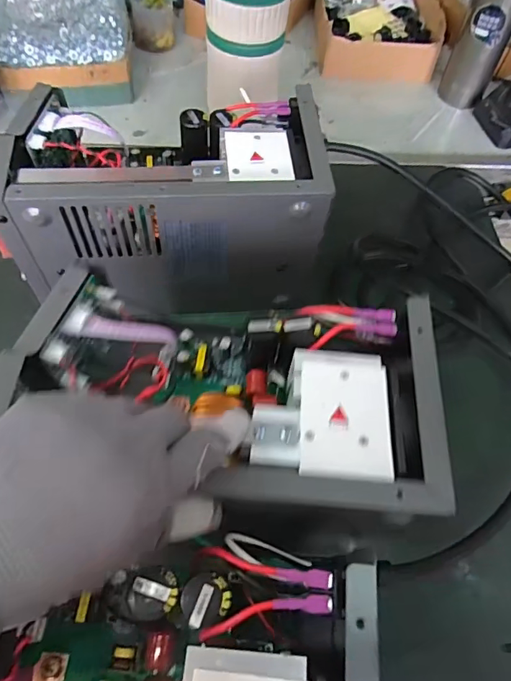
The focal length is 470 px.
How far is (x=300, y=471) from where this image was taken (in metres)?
0.255

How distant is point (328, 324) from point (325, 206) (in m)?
0.103

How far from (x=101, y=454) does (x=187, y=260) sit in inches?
9.58

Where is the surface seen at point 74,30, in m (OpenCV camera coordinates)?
(-0.229, -0.393, 0.595)

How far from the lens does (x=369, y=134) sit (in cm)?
65.0

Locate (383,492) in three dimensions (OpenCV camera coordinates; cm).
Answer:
(6.8, 8.1, 24.9)

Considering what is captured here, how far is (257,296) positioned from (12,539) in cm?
32.0

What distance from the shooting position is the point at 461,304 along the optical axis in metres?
0.486

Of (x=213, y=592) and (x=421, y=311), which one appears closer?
(x=213, y=592)

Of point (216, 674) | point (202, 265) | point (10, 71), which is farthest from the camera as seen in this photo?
point (10, 71)

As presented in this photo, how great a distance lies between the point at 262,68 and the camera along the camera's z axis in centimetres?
55.4

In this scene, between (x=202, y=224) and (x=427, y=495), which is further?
(x=202, y=224)

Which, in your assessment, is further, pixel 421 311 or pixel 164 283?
pixel 164 283

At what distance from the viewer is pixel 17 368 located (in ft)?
0.865

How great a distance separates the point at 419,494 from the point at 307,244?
8.80 inches

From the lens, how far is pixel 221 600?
0.228 meters

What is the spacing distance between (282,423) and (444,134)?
0.636m

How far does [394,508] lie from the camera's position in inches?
9.60

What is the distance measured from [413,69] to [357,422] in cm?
64.6

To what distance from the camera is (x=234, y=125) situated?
1.336ft

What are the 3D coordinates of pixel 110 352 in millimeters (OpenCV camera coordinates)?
(-109, 9, 354)

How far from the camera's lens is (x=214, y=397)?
31.4 centimetres

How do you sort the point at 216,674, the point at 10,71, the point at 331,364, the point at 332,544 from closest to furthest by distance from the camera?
the point at 216,674
the point at 331,364
the point at 332,544
the point at 10,71
